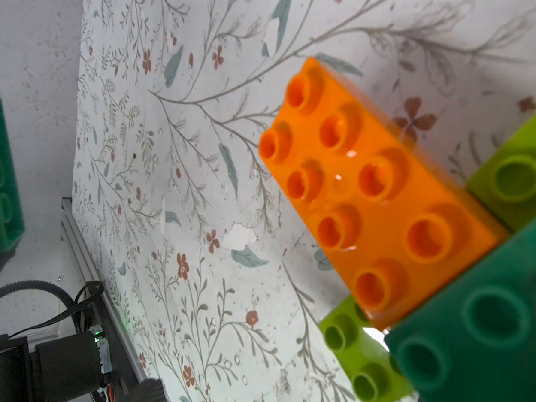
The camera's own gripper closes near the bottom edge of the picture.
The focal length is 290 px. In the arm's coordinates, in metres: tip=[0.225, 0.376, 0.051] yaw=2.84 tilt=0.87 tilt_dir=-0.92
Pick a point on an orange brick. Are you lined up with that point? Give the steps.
Orange brick: at (368, 191)
Where the gripper would land if lowered straight down: (349, 365)
Error right in the image ≈ 0.030 m
Error up in the image ≈ 0.061 m
Image right, in the arm's axes = (cos(yaw), sin(yaw)) = (cos(2.84), sin(2.84)) = (-0.955, 0.297)
Image up, in the arm's axes = (-sin(yaw), cos(yaw)) = (-0.297, -0.955)
Move = error right × image right + error up × image up = 0.030 × (-0.955, 0.297) + 0.061 × (-0.297, -0.955) = (-0.047, -0.049) m
Target = tip + move = (0.225, 0.376) + (-0.047, -0.049) = (0.178, 0.327) m
Distance to move = √((-0.047)² + (-0.049)²) = 0.068 m
Lined up (within 0.02 m)? 0.068 ≥ 0.02, so no
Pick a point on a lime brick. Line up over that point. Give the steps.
Lime brick: at (364, 361)
Where the gripper would land if lowered straight down: (349, 365)
Error right in the image ≈ 0.018 m
Error up in the image ≈ 0.013 m
Image right, in the arm's axes = (cos(yaw), sin(yaw)) = (cos(2.84), sin(2.84)) = (-0.955, 0.297)
Image up, in the arm's axes = (-sin(yaw), cos(yaw)) = (-0.297, -0.955)
Move = error right × image right + error up × image up = 0.018 × (-0.955, 0.297) + 0.013 × (-0.297, -0.955) = (-0.021, -0.007) m
Target = tip + move = (0.225, 0.376) + (-0.021, -0.007) = (0.204, 0.369) m
Distance to move = √((-0.021)² + (-0.007)²) = 0.022 m
Lined up to begin with (within 0.02 m)? 0.022 ≥ 0.02, so no
